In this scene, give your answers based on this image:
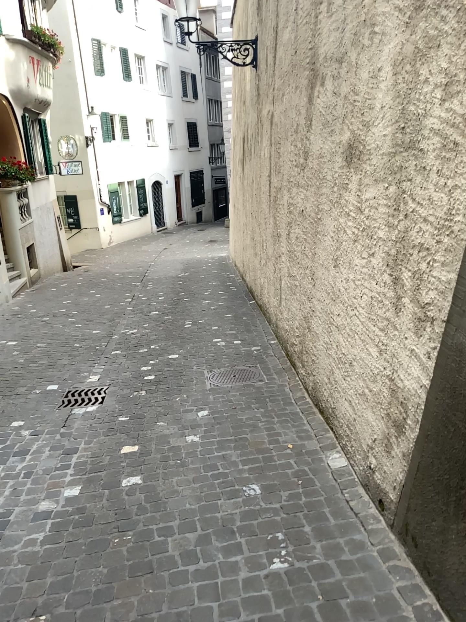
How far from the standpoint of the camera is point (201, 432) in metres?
3.49

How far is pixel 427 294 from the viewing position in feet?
5.90

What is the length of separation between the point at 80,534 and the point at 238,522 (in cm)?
75

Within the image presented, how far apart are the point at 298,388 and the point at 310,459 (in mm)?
1269

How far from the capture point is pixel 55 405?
13.9 feet

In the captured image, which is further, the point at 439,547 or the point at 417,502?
the point at 417,502

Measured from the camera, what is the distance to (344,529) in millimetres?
2275

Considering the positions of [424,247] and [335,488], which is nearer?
[424,247]

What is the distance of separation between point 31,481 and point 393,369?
2.16 meters

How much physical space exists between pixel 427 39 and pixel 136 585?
2.32 metres

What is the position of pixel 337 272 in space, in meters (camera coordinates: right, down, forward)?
(0.60, -0.18, 2.94)

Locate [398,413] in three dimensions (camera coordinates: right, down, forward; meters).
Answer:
(0.67, 0.44, 2.08)

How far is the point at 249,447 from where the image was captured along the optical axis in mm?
3205

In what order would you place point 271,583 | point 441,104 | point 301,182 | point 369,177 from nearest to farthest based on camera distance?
point 441,104 → point 271,583 → point 369,177 → point 301,182

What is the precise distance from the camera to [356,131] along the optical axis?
2584 mm

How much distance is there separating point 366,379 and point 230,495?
919mm

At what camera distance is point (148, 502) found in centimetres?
265

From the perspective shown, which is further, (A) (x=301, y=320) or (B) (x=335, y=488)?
(A) (x=301, y=320)

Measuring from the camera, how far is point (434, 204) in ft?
5.79

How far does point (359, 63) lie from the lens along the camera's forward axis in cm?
253

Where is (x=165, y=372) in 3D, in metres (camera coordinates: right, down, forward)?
(-0.63, 0.64, 4.89)

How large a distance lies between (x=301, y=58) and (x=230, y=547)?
3354mm

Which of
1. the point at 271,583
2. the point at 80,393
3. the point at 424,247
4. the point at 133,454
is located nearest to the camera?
the point at 424,247
